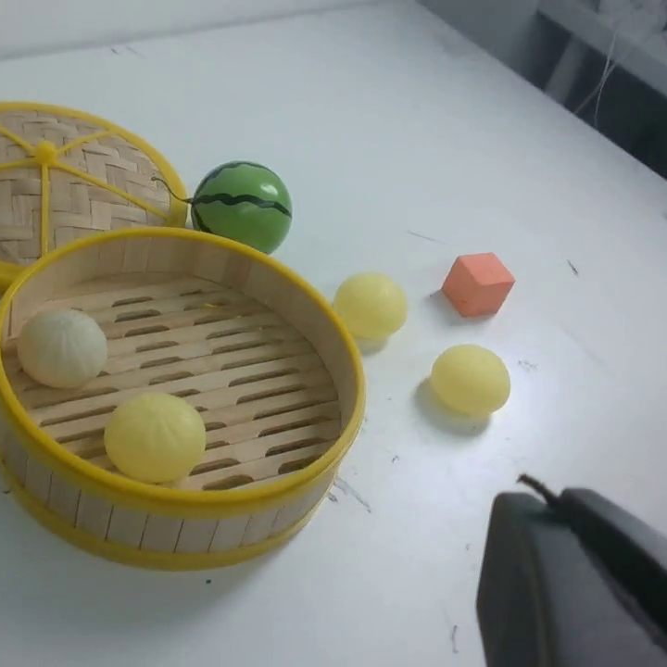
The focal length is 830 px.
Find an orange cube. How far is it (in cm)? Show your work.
Location: (480, 281)
Edges: (461, 314), (494, 255)
Size in pixels = √((494 - 461)² + (314 - 255)²) = 68 px
True size ≈ 5.2 cm
Depth = focal length × true size / size in pixels = 830 × 5.2 / 68 = 63.5 cm
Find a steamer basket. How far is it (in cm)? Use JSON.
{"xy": [229, 339], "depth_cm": 53.4}
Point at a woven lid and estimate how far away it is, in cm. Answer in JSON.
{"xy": [18, 177], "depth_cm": 59.0}
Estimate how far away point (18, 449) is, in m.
0.43
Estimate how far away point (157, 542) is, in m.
0.43
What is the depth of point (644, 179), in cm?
86.3
